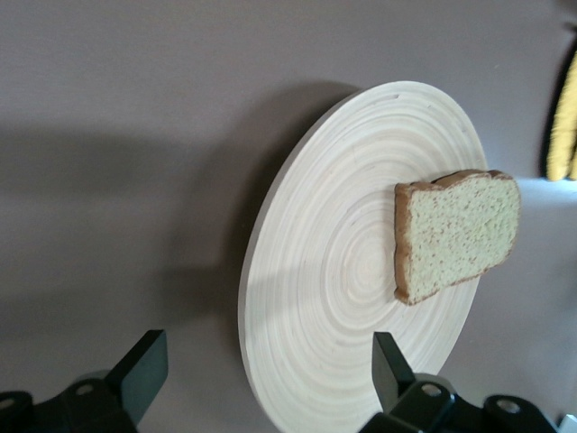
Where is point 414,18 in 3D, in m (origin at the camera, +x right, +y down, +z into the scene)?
(0.112, -0.184, 0.316)

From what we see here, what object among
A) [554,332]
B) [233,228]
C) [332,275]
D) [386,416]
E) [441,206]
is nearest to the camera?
[386,416]

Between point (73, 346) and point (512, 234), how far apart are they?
1.304 feet

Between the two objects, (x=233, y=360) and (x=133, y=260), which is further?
(x=233, y=360)

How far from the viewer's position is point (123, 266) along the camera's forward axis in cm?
20.2

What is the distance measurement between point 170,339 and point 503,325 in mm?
576

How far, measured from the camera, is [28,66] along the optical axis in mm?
161

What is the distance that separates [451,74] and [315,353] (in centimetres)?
31.2

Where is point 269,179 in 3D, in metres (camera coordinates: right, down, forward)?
(-0.016, -0.029, 0.254)

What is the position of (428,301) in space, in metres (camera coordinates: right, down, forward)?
(0.145, 0.086, 0.368)

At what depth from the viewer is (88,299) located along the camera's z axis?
0.194 meters

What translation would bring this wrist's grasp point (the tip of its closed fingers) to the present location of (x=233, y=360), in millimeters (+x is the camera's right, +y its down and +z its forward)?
(-34, 44, 100)

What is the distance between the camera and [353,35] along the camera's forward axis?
0.277 m

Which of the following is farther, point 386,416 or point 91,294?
point 91,294

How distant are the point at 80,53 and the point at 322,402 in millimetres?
298

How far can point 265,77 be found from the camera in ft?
0.774

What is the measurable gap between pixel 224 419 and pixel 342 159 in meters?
0.218

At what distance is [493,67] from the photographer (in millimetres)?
414

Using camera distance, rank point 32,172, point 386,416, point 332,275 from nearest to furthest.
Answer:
point 386,416, point 32,172, point 332,275

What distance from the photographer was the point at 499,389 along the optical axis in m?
0.633

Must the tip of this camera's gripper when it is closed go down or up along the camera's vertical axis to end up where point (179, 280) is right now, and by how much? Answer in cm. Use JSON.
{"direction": "up", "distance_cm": 2.3}

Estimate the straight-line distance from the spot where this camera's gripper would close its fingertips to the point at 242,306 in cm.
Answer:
5.2

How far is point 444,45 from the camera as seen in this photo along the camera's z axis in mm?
349

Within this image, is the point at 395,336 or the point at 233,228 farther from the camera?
the point at 395,336

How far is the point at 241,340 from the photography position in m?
0.214

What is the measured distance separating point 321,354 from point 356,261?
8.4 cm

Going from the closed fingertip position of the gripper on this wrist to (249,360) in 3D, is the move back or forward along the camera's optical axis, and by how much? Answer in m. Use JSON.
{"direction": "forward", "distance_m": 0.055}
